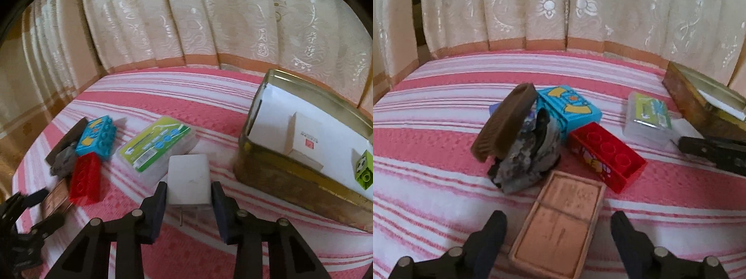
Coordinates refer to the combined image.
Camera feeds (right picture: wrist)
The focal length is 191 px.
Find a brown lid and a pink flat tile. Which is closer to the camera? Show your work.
Brown lid: pixel (505, 121), depth ≈ 13.3 cm
Pink flat tile: pixel (561, 226), depth ≈ 10.8 cm
Compare the depths: 10.8 < 13.3
Answer: pink flat tile
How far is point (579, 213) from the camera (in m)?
0.12
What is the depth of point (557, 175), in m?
0.13
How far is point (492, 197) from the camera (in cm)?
13.7
